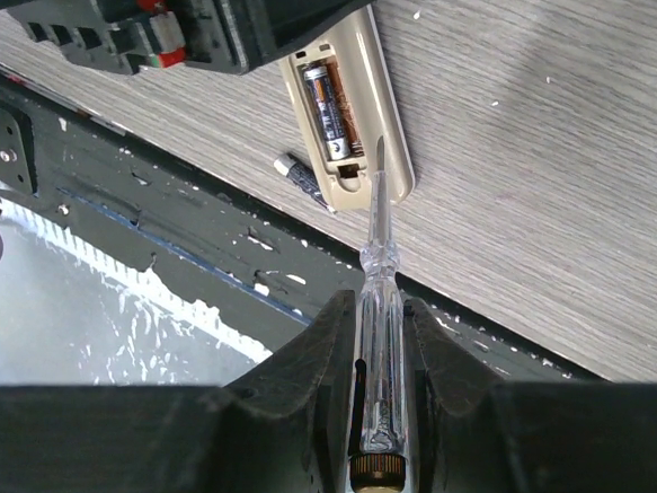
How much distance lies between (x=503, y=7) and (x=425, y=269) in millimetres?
133

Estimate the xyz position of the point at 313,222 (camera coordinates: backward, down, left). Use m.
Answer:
(-0.286, -0.014, 0.007)

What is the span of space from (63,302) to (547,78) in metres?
0.466

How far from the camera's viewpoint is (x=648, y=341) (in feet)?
0.705

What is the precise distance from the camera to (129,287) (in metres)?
0.414

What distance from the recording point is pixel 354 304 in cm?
13.0

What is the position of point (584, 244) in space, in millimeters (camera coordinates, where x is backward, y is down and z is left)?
(-210, -1, -117)

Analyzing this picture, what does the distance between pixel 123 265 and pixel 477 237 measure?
287 mm

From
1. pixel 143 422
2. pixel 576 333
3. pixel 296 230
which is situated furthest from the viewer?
pixel 296 230

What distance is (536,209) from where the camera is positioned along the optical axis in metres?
0.213

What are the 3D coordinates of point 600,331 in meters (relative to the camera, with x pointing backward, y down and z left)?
(-0.225, 0.042, -0.134)

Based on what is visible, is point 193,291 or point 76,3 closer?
point 76,3

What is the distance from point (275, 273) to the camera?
32.4cm

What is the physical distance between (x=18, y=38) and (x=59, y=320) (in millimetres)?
275

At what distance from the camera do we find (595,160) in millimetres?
191

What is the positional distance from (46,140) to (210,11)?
308mm

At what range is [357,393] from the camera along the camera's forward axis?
0.114 meters

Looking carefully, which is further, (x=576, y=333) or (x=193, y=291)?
(x=193, y=291)

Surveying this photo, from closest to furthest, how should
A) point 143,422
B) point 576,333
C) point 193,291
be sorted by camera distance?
point 143,422, point 576,333, point 193,291

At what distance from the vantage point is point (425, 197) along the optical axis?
0.241 m

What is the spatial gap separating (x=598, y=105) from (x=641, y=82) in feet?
0.055

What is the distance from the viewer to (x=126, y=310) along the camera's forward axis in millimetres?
435

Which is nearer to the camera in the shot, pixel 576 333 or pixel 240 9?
pixel 240 9
